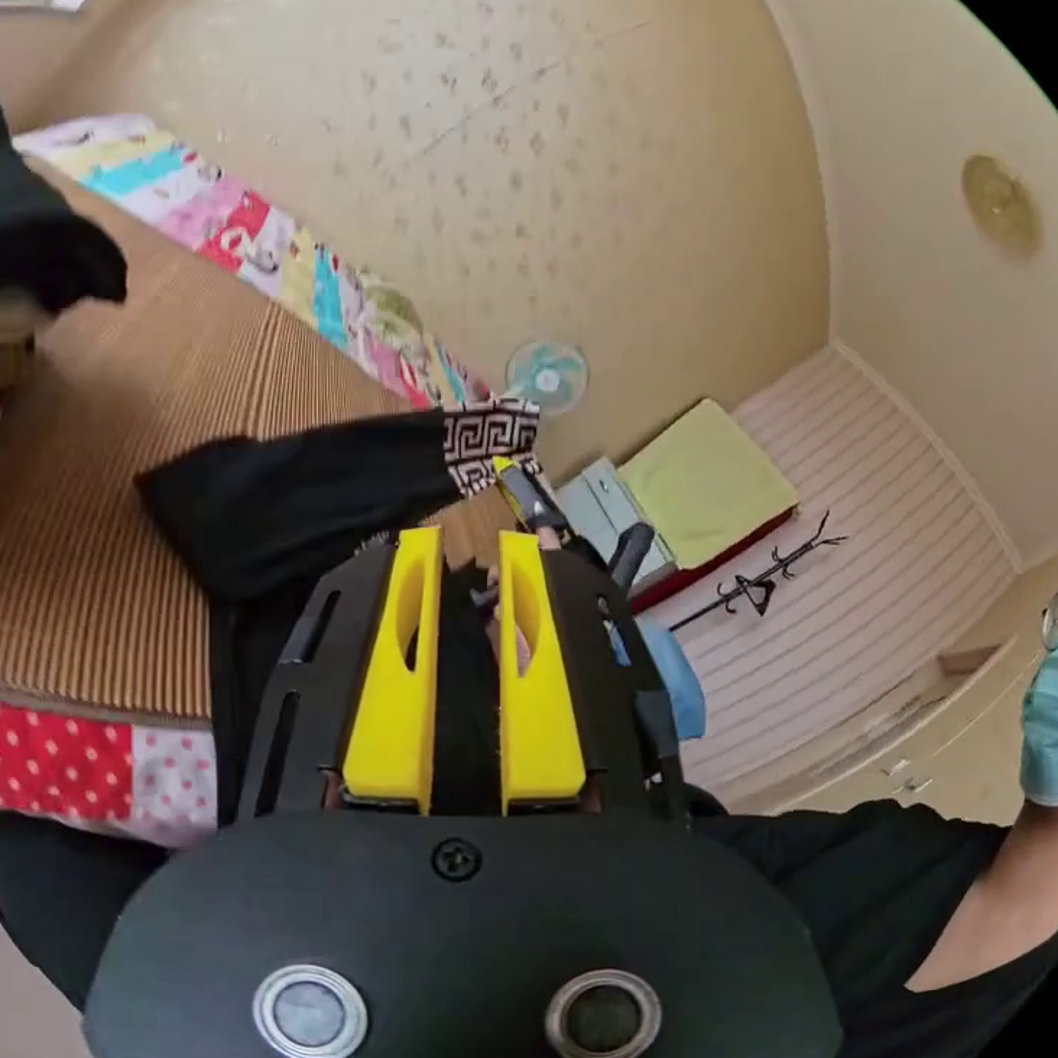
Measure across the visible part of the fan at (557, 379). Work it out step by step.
Physical span ≈ 33.8 cm
Endpoints: (515, 353), (583, 395)
Span in the image = √((583 − 515)² + (395 − 353)²) = 80 px
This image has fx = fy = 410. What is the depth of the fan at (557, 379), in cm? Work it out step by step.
Distance from the camera = focal length × physical span ÷ span in the image = 410 × 33.8 ÷ 80 = 173.2 cm
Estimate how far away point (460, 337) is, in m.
1.650
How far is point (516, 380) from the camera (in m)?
1.665
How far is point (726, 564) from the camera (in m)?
2.303
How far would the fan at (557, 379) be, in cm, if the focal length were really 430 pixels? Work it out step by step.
Distance from the camera = focal length × physical span ÷ span in the image = 430 × 33.8 ÷ 80 = 181.7 cm
